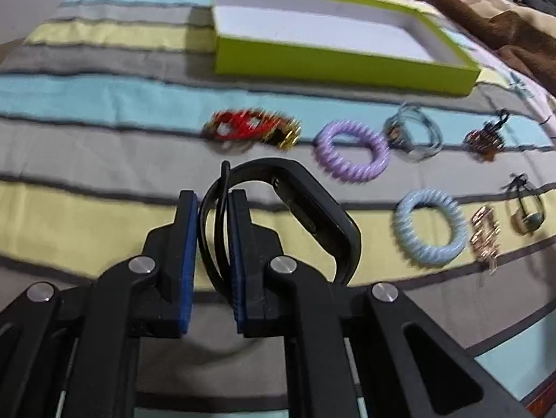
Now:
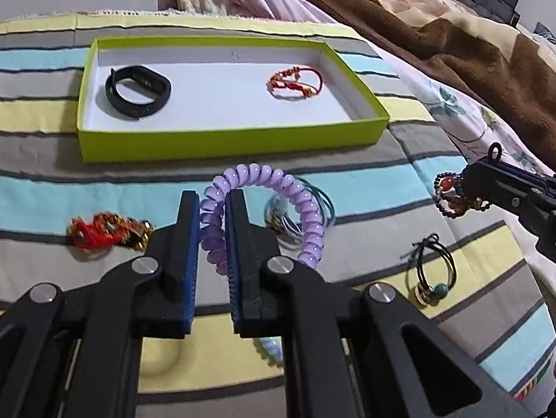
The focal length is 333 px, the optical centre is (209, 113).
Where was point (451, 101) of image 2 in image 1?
[520, 85]
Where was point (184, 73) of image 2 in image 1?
[298, 17]
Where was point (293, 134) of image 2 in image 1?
[407, 68]
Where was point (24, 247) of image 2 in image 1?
[156, 141]
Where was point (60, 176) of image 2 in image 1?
[192, 82]
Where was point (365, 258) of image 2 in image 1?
[474, 181]
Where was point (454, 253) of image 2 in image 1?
[541, 196]
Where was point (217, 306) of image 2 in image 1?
[360, 204]
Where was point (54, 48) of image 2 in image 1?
out of view
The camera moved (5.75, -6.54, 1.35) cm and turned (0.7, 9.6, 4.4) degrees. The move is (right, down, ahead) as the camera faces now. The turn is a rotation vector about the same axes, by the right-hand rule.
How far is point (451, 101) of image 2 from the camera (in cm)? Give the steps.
In image 1: (520, 85)
Lens distortion: too large to triangulate
Depth: about 47.2 cm
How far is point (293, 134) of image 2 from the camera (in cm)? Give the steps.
In image 1: (407, 68)
Lens distortion: too large to triangulate
Depth: about 26.6 cm
